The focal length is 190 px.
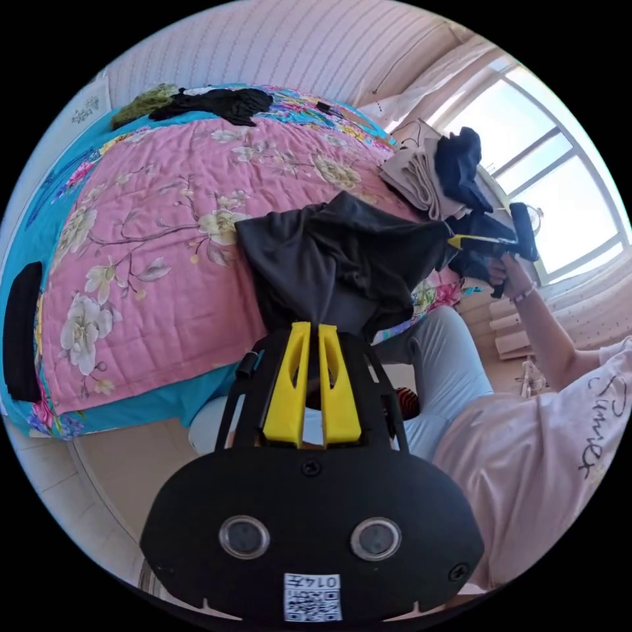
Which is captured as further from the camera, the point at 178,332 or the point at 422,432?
the point at 422,432

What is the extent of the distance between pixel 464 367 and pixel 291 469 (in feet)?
1.606

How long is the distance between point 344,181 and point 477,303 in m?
1.624

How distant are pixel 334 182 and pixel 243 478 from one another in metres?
0.590

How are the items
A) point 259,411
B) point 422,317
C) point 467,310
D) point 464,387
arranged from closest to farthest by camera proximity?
point 259,411, point 464,387, point 422,317, point 467,310

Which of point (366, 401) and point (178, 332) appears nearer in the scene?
point (366, 401)

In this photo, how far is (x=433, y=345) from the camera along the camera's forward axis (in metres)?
0.457

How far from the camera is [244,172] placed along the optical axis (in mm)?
314

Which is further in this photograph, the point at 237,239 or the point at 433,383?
the point at 433,383

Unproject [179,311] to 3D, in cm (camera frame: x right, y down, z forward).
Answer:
(-19.1, -1.4, 21.0)

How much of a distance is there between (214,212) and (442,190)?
620 mm

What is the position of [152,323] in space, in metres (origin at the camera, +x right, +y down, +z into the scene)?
(-0.224, 0.003, 0.188)

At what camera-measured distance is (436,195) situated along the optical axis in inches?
17.21

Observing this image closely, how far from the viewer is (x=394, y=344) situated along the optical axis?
592 millimetres

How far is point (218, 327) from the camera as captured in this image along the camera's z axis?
234 mm

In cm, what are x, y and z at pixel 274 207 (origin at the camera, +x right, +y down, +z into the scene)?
(-8.8, -22.2, 31.7)

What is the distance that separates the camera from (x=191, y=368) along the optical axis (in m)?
0.213

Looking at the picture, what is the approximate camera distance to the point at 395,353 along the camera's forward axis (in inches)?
23.99

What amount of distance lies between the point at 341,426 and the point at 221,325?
0.747 ft

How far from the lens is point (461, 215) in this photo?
429 mm

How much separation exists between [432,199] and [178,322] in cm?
72.3

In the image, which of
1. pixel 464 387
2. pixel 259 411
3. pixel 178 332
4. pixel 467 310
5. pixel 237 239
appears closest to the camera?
pixel 259 411

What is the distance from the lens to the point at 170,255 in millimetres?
215
